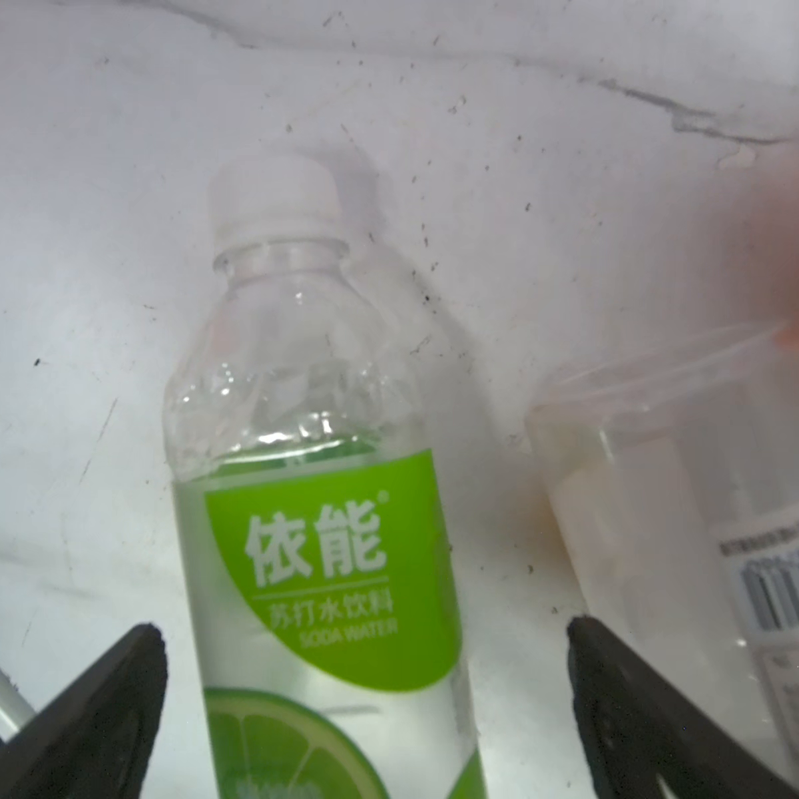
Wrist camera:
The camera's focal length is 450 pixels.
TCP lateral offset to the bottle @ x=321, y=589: left by 6 mm
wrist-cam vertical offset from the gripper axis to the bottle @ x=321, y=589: up by 19 mm
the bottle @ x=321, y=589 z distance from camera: 83 mm
